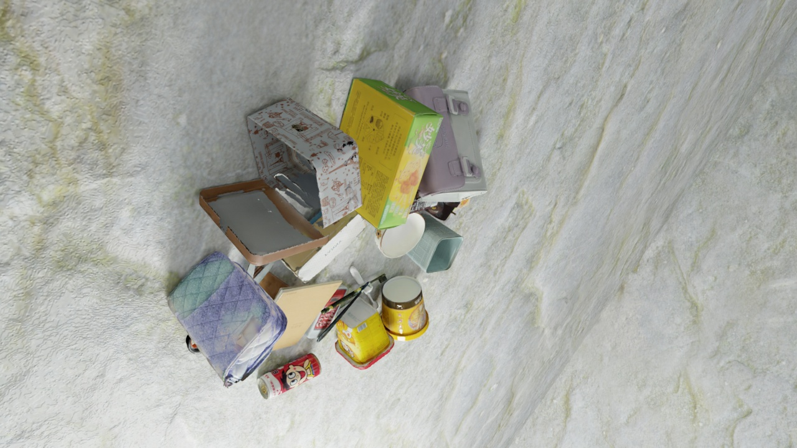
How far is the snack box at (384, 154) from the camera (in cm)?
96.4
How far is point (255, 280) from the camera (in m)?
1.001
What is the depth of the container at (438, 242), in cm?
126.1
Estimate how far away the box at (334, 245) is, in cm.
105.3
